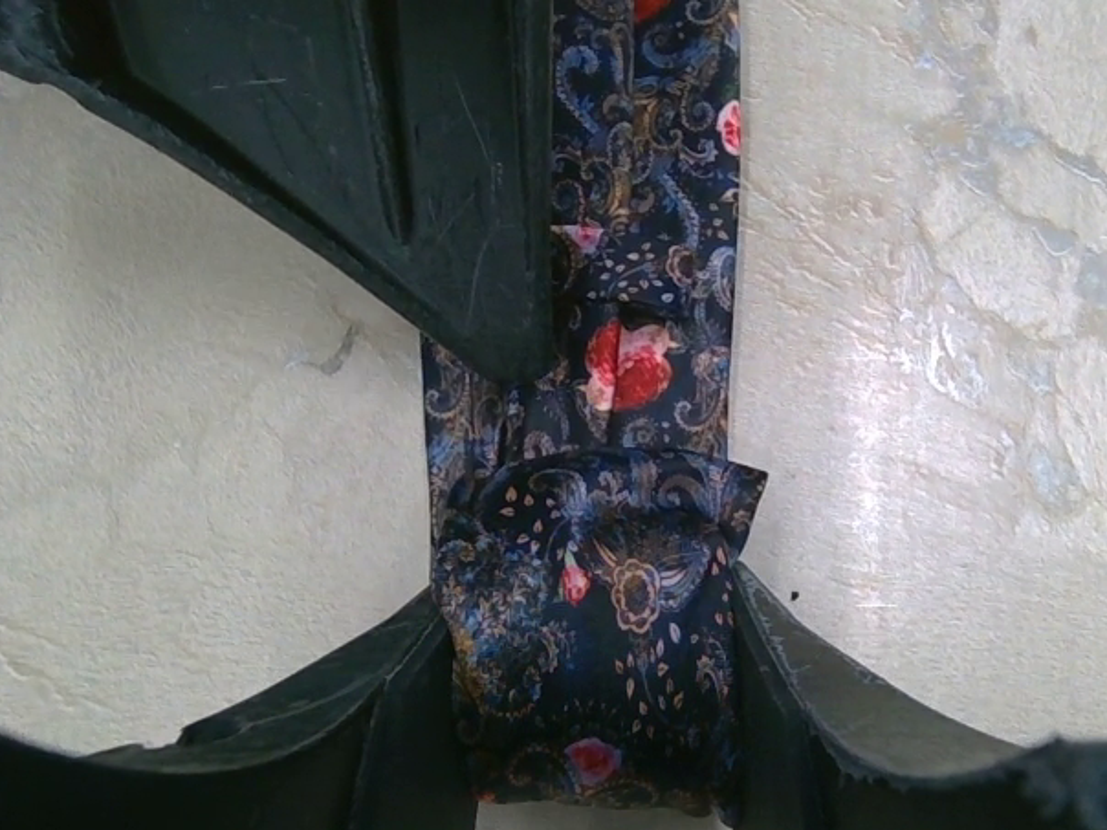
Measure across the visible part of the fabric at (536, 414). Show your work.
Actual span ≈ 5.6 cm
Opposite edges: (425, 419), (726, 406)
Span in the image = √((726 − 425)² + (419 − 406)²) = 301 px
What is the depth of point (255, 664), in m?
0.15
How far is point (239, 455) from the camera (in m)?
0.16
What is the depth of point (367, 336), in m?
0.16
